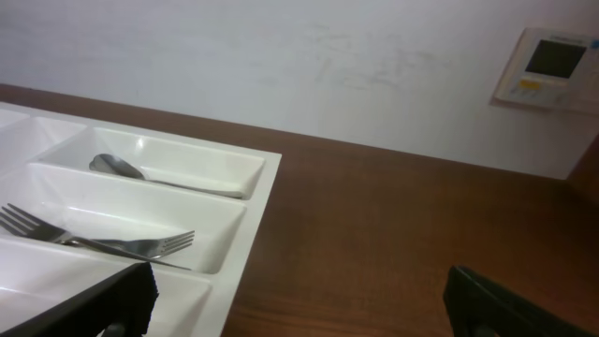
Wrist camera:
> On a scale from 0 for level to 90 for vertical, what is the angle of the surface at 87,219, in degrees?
3 degrees
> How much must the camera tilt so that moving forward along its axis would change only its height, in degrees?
61 degrees
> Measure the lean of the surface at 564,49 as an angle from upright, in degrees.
0 degrees
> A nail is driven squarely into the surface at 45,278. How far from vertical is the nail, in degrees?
81 degrees
